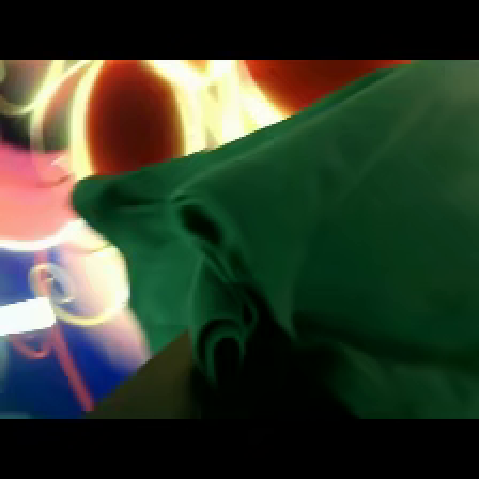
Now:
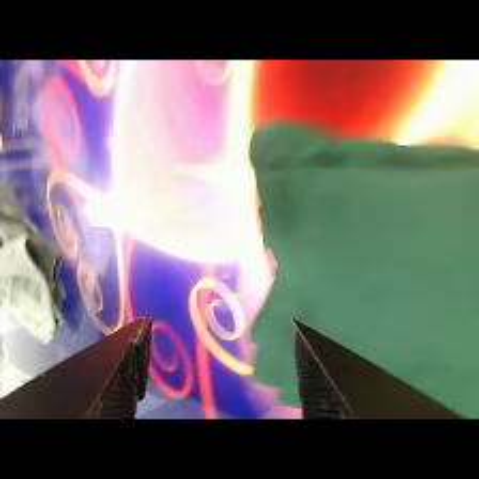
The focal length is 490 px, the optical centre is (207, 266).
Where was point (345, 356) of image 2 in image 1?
on the gripper
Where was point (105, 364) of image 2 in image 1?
on the gripper
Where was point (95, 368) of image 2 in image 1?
on the gripper
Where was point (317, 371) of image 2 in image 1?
on the gripper
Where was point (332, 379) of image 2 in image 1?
on the gripper
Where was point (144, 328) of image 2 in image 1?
on the gripper
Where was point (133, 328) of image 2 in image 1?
on the gripper
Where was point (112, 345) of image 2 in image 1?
on the gripper
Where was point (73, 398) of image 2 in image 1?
on the gripper
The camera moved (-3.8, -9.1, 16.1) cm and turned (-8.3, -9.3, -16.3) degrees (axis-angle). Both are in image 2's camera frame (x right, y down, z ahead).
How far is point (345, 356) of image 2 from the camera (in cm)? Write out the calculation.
In image 1: it moves with the camera, so can't triangulate
Depth ≈ 13.2 cm
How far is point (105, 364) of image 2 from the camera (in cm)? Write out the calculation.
In image 1: it moves with the camera, so can't triangulate
Depth ≈ 12.6 cm
